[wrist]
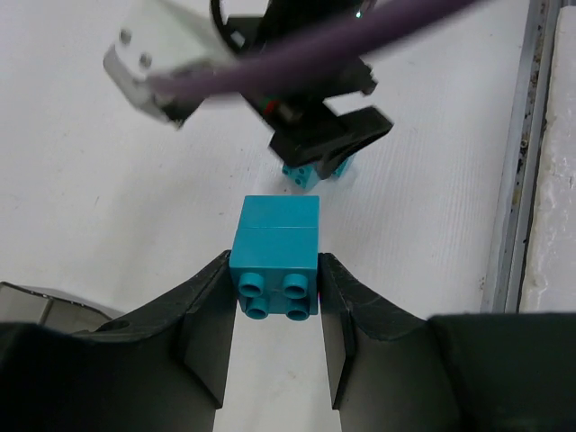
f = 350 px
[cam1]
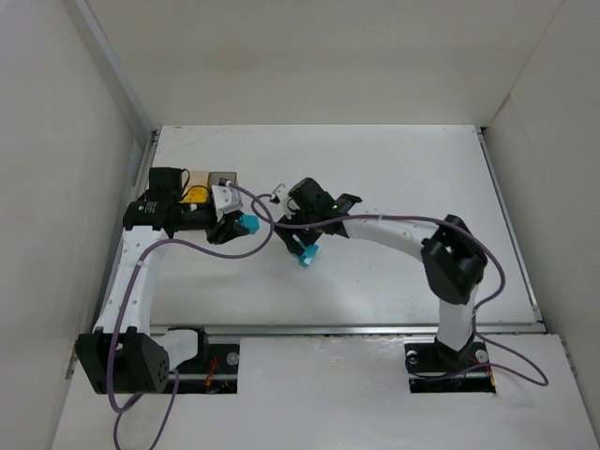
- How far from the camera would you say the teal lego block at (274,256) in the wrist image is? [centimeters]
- approximately 12.6 cm
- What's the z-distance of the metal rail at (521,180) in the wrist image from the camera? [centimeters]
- approximately 36.3 cm
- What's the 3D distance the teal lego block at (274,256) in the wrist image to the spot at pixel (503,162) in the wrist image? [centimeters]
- approximately 34.0 cm
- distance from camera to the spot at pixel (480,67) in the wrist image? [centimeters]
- approximately 39.2 cm
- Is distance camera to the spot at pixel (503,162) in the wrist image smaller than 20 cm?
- no
